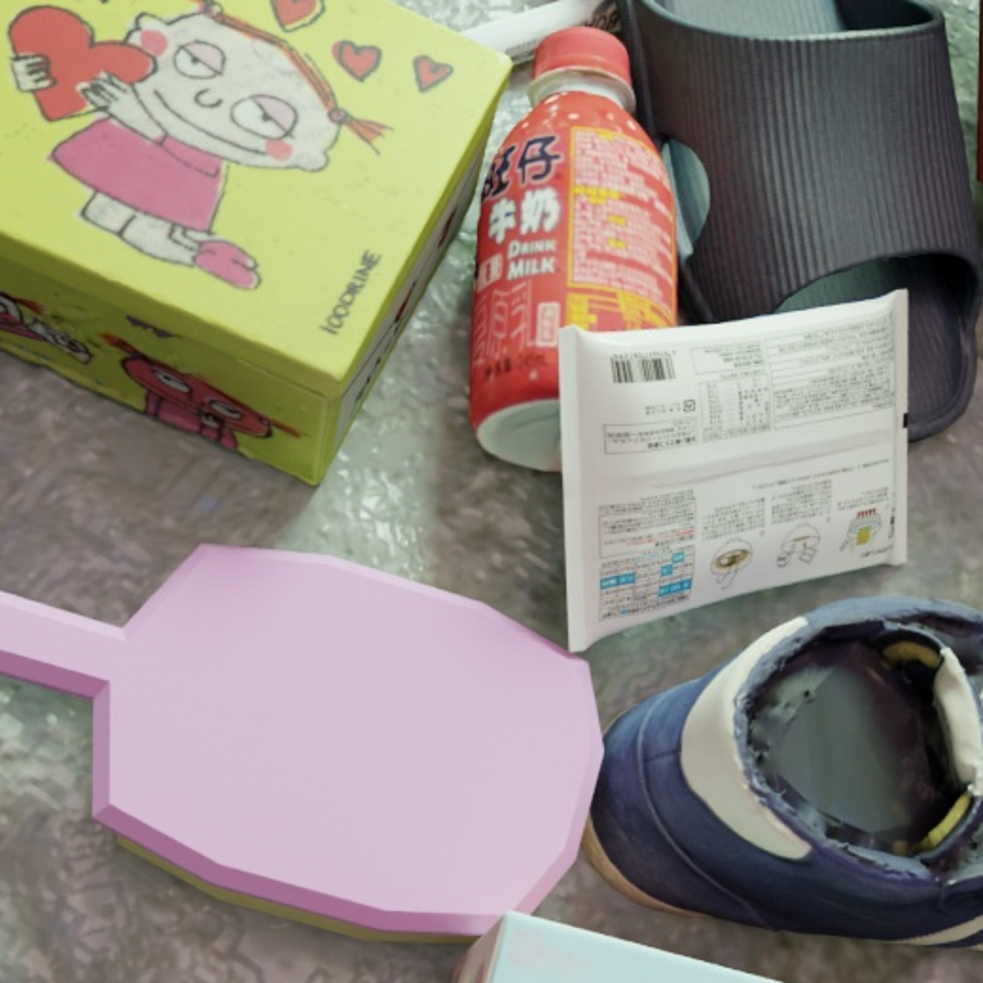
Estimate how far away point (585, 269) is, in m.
0.502
